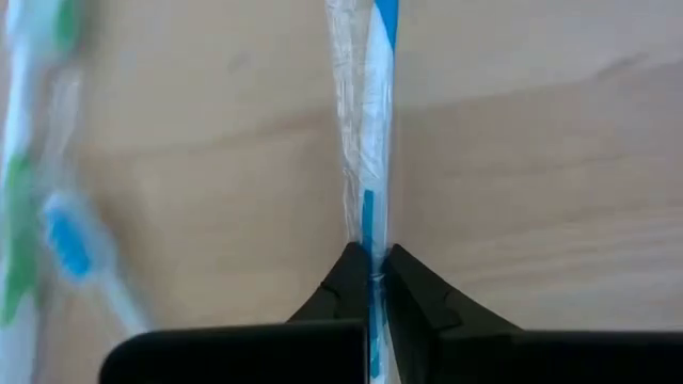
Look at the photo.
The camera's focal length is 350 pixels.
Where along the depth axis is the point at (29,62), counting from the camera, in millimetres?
Around 125 millimetres.
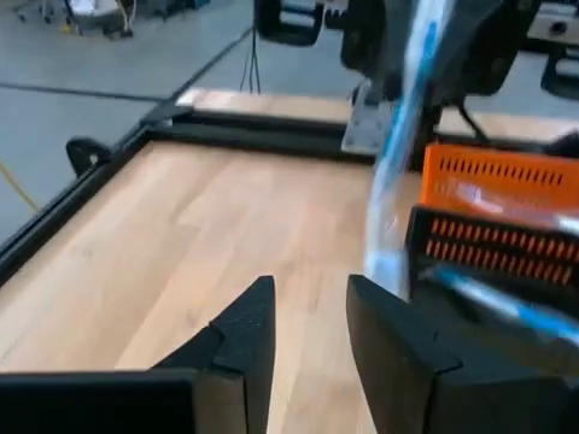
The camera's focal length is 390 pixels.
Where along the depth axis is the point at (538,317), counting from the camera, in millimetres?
Around 278 millimetres.
